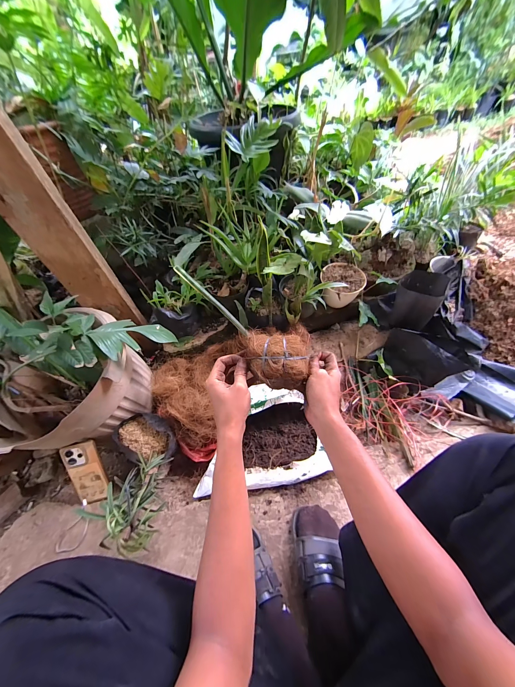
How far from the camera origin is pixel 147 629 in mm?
306

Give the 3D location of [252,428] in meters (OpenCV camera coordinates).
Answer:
(-0.015, 0.256, 0.766)

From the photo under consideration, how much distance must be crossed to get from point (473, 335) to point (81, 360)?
110.7 centimetres

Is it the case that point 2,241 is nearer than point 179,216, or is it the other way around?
point 2,241

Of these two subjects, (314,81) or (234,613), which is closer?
(234,613)

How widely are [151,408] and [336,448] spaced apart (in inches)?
22.99

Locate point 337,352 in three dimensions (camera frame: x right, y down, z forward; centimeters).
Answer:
(27.7, 3.3, 88.6)

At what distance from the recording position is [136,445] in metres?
0.66

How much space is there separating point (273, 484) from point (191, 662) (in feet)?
1.22

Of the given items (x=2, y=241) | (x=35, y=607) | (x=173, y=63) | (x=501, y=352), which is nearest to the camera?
(x=35, y=607)

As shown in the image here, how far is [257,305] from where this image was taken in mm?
834

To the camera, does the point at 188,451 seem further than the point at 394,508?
Yes

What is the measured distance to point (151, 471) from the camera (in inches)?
24.04

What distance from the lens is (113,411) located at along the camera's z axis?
24.59 inches

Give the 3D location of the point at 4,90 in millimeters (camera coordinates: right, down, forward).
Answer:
(-738, -738, 743)

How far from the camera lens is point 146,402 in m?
0.74

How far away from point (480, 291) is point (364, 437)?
0.60 metres

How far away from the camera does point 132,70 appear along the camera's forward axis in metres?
1.35

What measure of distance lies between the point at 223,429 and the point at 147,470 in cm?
34.6

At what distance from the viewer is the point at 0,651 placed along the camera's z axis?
234 millimetres

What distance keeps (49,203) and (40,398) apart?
0.46 meters

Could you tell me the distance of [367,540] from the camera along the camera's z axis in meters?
0.34

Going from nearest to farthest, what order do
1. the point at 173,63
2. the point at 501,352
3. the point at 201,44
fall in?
the point at 501,352
the point at 201,44
the point at 173,63
